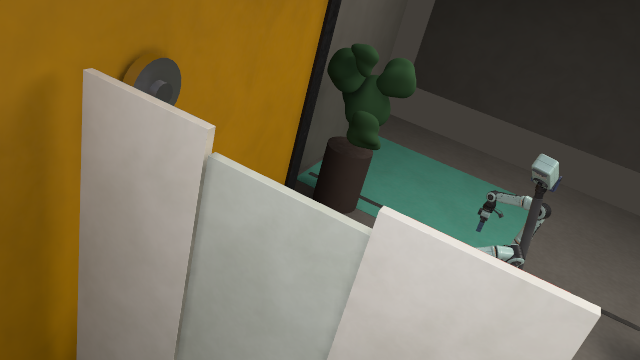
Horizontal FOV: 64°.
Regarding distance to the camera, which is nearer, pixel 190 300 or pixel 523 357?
pixel 523 357

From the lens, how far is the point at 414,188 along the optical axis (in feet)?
18.741

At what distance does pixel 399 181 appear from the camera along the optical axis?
5775 millimetres

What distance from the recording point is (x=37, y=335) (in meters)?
2.382

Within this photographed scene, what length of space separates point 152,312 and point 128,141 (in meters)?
0.716

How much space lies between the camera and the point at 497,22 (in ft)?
27.429

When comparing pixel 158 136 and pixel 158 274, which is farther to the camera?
pixel 158 274

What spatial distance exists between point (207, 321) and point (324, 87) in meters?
3.487

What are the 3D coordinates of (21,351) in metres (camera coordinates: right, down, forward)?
(-1.352, 0.777, 2.332)

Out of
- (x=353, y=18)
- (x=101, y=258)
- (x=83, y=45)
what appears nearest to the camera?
(x=83, y=45)

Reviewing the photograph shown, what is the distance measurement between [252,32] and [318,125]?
251.4 cm

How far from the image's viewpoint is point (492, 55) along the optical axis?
28.084ft

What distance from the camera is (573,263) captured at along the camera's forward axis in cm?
512.6

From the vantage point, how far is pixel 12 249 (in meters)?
2.042

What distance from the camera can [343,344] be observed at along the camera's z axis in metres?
1.654

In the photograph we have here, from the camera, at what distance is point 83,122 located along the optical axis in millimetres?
1879

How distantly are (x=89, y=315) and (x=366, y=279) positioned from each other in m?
1.421

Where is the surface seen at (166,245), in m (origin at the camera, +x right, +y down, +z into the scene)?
(-0.564, 0.241, 1.892)

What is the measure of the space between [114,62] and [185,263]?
0.888 m

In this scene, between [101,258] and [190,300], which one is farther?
[101,258]

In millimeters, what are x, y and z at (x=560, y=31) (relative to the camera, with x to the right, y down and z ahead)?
(3733, -2305, 7992)

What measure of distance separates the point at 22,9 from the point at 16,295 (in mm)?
1191

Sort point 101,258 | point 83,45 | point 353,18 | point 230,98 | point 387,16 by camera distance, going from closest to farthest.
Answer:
point 83,45 → point 101,258 → point 230,98 → point 353,18 → point 387,16
